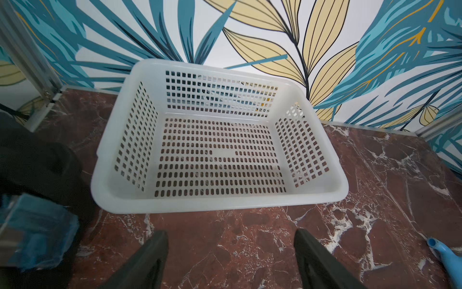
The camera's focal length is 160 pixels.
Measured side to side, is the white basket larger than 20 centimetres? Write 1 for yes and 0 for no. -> 1
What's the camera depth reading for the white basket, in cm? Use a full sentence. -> The image puts the white basket at a depth of 36.9 centimetres.
